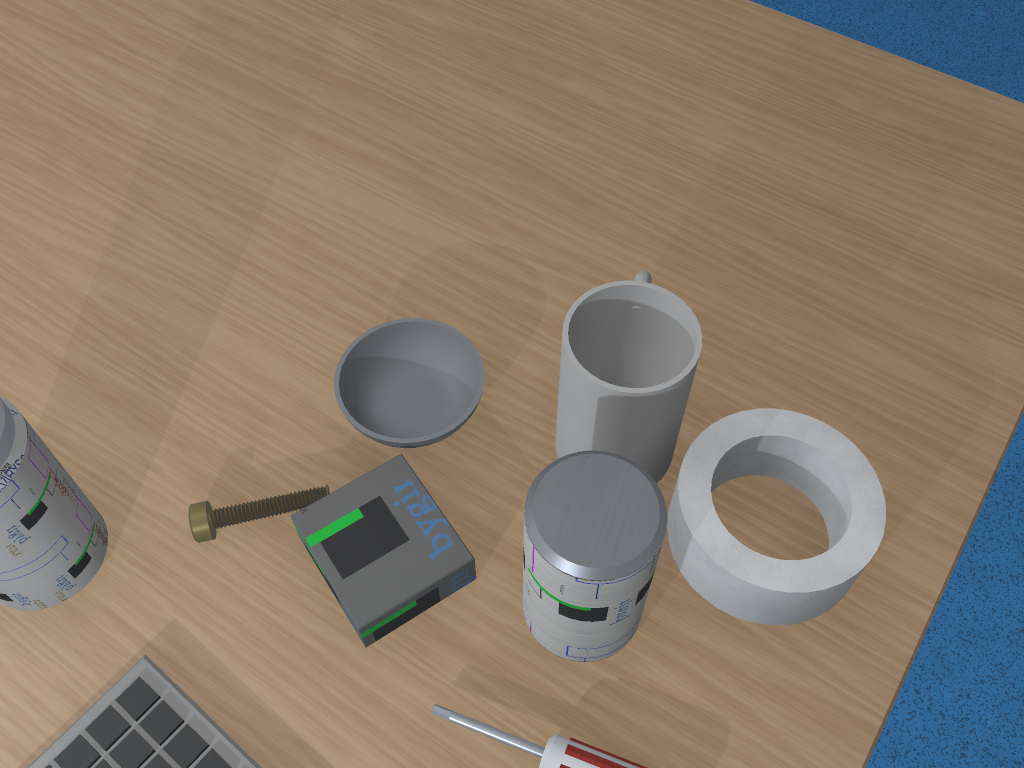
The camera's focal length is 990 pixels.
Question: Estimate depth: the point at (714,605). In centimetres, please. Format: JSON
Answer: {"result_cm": 55.5}

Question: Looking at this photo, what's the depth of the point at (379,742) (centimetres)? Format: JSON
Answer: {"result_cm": 51.6}

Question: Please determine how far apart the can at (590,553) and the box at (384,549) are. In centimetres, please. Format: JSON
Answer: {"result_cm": 14.6}

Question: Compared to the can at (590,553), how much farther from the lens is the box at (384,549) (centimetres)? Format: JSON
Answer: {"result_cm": 10.1}

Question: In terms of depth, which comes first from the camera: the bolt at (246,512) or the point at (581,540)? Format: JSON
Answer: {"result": "point at (581,540)"}

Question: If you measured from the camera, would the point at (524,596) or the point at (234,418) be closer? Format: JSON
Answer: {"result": "point at (524,596)"}

